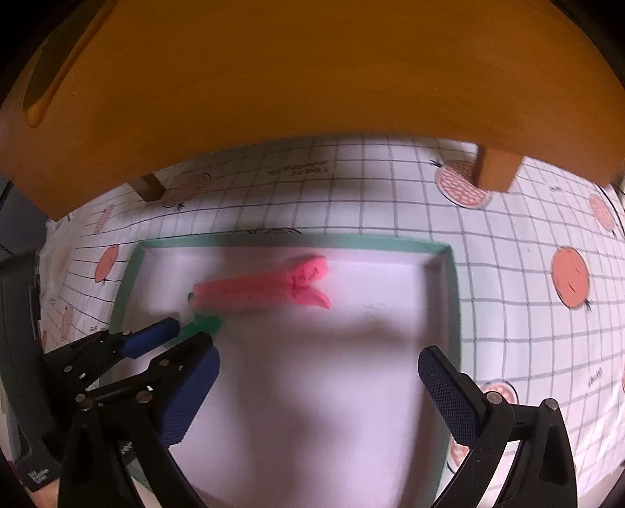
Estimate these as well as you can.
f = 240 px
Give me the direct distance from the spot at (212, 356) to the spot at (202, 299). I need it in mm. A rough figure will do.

71

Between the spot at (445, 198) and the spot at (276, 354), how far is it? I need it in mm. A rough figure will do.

194

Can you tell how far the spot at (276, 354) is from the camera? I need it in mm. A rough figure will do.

160

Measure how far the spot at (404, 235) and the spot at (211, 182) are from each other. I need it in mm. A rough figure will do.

232

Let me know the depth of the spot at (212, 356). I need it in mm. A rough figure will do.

100

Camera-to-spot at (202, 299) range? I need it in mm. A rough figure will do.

160

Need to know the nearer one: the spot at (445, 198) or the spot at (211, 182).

spot at (445, 198)

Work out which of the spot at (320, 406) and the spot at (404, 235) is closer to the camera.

spot at (320, 406)

